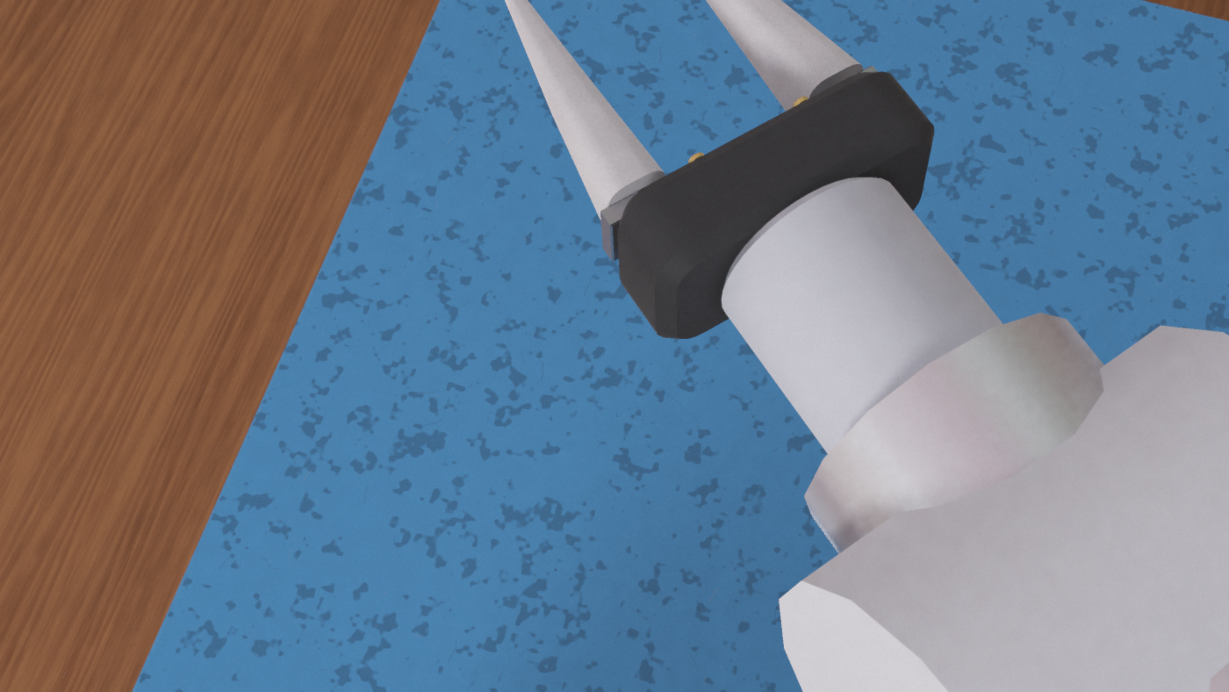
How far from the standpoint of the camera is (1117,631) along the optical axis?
44.5cm

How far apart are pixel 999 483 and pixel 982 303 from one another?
0.065 meters

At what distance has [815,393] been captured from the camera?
20.53 inches

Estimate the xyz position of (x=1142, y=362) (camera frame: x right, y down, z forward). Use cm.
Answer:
(13.1, 0.4, 50.0)

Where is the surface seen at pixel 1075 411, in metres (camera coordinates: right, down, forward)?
(0.112, 0.016, 0.487)

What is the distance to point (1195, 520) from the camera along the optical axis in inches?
18.02

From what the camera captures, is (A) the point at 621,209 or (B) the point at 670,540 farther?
(B) the point at 670,540

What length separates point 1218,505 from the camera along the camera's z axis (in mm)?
460

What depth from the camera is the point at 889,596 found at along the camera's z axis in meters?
0.457

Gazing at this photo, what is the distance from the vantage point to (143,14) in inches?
73.70

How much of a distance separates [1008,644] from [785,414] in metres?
0.437

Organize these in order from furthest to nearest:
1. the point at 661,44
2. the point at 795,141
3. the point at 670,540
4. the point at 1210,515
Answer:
the point at 661,44
the point at 670,540
the point at 795,141
the point at 1210,515

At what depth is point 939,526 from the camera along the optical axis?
0.472 meters

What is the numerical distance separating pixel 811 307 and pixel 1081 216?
17.46 inches

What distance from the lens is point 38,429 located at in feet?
5.466

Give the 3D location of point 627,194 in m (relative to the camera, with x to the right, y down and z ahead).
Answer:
(0.003, -0.041, 0.551)

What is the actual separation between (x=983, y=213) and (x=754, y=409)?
0.149 m

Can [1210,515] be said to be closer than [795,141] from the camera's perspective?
Yes

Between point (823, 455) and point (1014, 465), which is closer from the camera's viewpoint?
point (1014, 465)

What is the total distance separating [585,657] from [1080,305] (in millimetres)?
277

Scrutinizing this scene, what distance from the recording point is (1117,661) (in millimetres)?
442

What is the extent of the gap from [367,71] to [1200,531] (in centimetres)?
146.1

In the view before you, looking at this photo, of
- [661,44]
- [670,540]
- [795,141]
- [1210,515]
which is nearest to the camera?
[1210,515]
